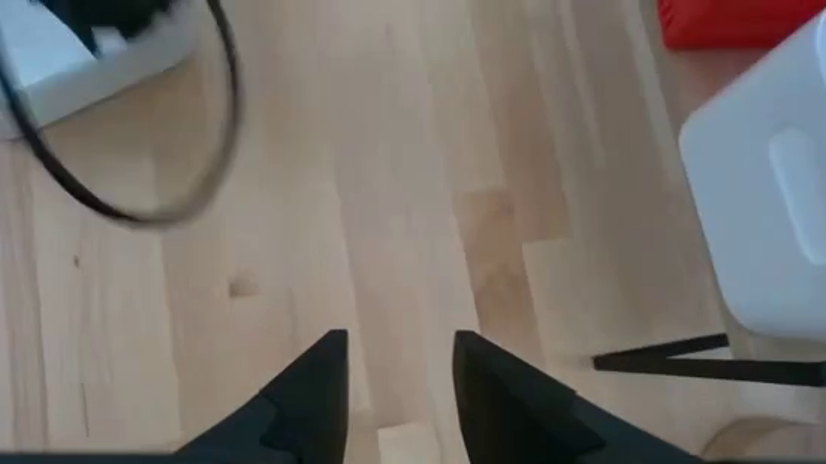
| the white basket located at <66, 80> sideways distance from gripper | 220 millimetres to the left. |
| tool tip to the red basket located at <705, 23> | 265 millimetres. |
| vertical end effector jog to the white basket located at <66, 80> in wrist frame | 62 millimetres up. |
| end effector to the white basket located at <66, 80> axial | 280 millimetres. |
